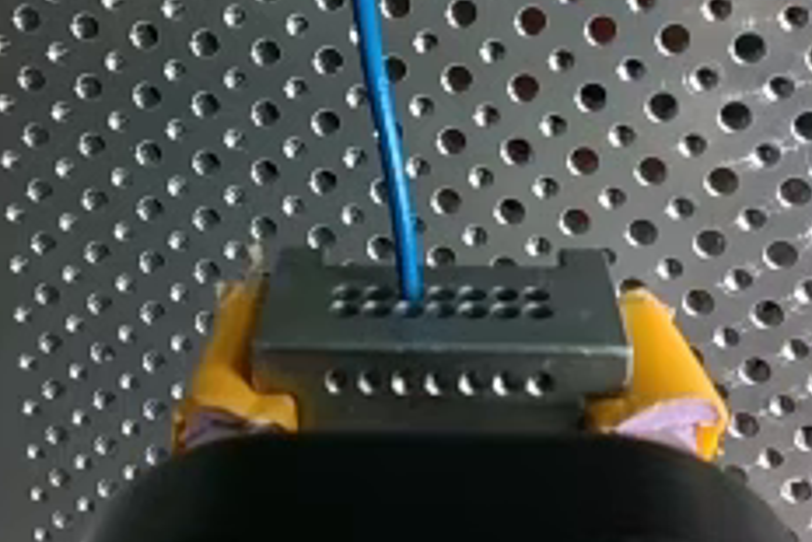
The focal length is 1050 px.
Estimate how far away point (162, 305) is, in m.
0.366
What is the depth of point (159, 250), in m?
0.358
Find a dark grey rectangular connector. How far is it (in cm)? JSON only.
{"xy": [481, 358], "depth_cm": 11.1}
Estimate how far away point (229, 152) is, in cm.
33.8
